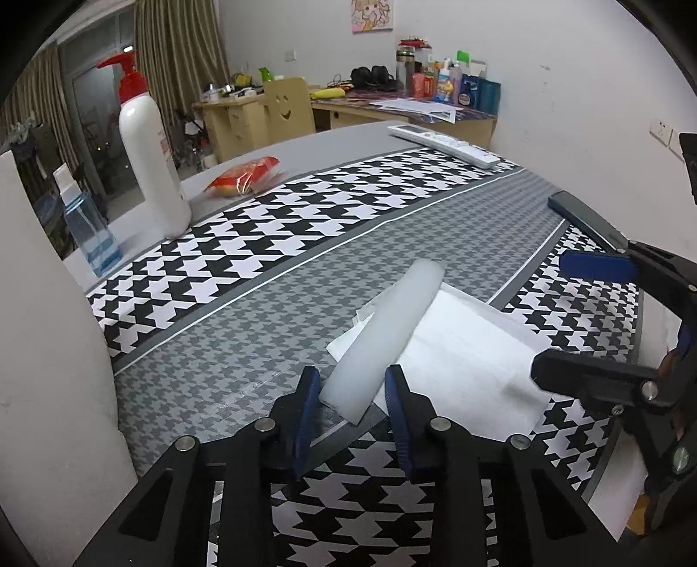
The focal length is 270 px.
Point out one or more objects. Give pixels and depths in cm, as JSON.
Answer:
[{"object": "white foam strip", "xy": [383, 335], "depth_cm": 13.4}]

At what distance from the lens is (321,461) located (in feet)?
0.325

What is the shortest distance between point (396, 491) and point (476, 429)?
4.7 cm

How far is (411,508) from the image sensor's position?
0.082 m

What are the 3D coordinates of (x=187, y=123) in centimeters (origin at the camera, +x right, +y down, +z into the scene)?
(-165.8, -169.4, 207.1)

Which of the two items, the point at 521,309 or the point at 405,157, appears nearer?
the point at 521,309

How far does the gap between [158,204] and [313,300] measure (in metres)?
0.173

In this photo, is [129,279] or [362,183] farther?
[362,183]

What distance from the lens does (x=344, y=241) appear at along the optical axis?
0.661 ft

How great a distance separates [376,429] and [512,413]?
6.8 centimetres

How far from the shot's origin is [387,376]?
116mm

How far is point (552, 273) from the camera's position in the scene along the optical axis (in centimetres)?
17.7

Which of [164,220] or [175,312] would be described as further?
[164,220]

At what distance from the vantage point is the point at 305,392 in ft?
0.317

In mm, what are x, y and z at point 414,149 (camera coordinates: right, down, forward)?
(97, -202, 361)

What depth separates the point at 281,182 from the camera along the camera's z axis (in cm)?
28.2

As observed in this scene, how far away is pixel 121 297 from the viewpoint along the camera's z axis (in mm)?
173

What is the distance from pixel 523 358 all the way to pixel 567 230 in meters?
0.210
